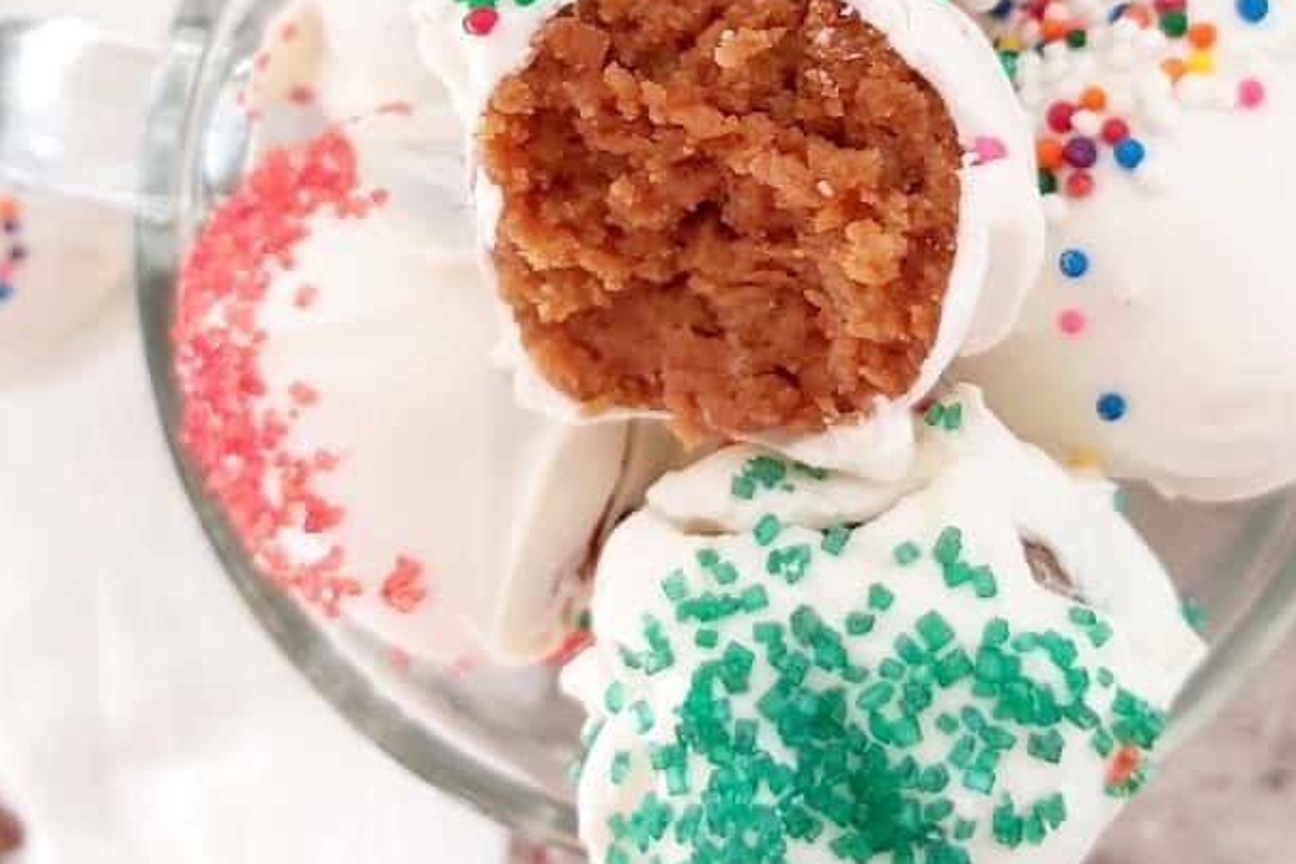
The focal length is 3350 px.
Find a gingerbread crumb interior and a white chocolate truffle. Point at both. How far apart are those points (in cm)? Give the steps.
Gingerbread crumb interior: at (723, 200), depth ≈ 18.2 cm
White chocolate truffle: at (869, 714), depth ≈ 18.7 cm
Offset across the image ≈ 3.0 cm
Depth offset = 18.7 − 18.2 = 0.5 cm
Total distance = √(offset across the image² + depth offset²) = √(3.0² + 0.5²) = 3.0 cm
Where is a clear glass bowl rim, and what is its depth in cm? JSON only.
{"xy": [188, 119], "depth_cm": 23.7}
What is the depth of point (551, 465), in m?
0.21
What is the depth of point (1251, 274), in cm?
20.4
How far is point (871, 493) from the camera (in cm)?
19.3
